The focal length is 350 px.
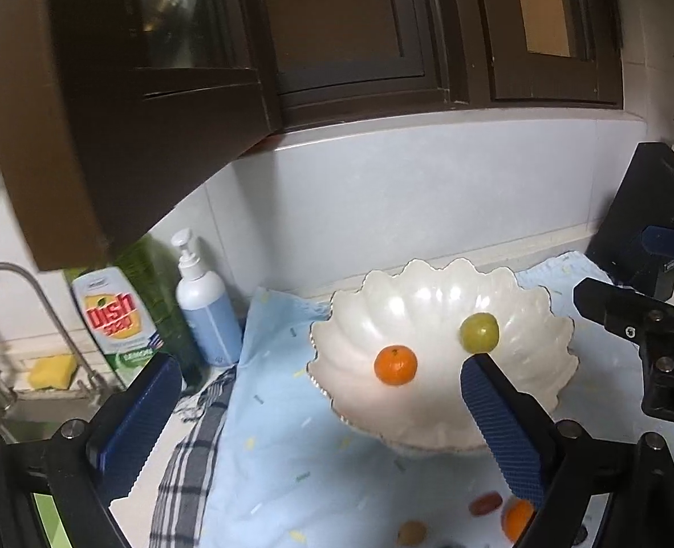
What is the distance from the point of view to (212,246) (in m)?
0.41

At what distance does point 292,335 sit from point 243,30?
0.37 m

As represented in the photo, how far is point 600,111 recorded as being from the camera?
0.44m

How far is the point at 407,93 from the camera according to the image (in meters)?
0.49

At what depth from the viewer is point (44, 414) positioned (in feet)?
1.24

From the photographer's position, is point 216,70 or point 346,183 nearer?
point 216,70

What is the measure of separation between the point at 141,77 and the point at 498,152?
429mm

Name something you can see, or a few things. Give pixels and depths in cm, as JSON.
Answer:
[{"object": "pale blue cloth", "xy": [280, 440], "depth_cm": 32.7}]

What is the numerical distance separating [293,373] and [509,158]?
0.40 m

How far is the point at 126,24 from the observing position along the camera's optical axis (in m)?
0.11

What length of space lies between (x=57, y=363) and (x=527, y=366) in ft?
2.19

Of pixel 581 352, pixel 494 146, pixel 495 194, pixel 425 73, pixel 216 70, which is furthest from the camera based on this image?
pixel 425 73

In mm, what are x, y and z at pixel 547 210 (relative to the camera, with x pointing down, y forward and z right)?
(-96, 476, 334)

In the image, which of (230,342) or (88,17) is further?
(230,342)

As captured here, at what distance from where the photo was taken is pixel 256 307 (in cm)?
44.0

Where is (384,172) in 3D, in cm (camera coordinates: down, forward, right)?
(-12.1, 40.6, 5.7)

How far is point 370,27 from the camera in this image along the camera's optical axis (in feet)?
1.45

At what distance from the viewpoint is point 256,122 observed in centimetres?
30.3
